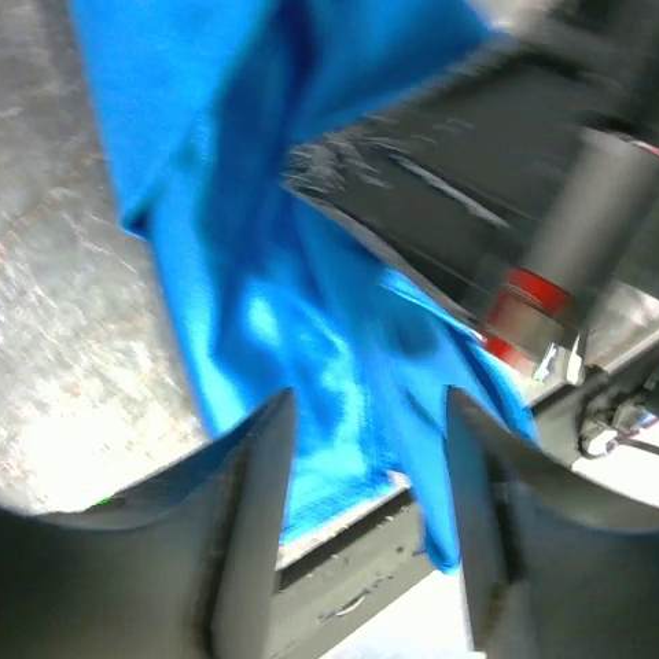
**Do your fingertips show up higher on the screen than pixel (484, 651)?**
Yes.

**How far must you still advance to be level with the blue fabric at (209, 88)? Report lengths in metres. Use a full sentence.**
Along the gripper's pointing direction, the blue fabric at (209, 88) lies ahead of the fingertips by 0.061 metres.

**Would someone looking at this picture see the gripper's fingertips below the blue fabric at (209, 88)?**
Yes.

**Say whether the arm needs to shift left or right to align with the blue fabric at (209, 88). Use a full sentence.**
To center on the blue fabric at (209, 88), the arm must translate left.

